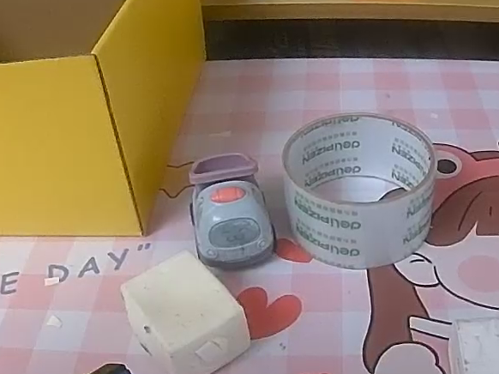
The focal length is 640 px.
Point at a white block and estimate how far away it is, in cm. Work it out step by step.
Location: (187, 321)
Endpoints: (141, 344), (228, 292)
Apparent span = sqrt((228 - 141)^2 + (344 - 292)^2) = 101 px
Actual span ≈ 4.7 cm
Depth = focal length * actual span / apparent span = 640 * 4.7 / 101 = 29.8 cm
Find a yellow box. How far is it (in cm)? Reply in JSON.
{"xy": [15, 93], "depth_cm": 28.8}
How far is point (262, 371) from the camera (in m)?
0.290
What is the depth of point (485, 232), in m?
0.359
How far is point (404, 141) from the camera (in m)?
0.366
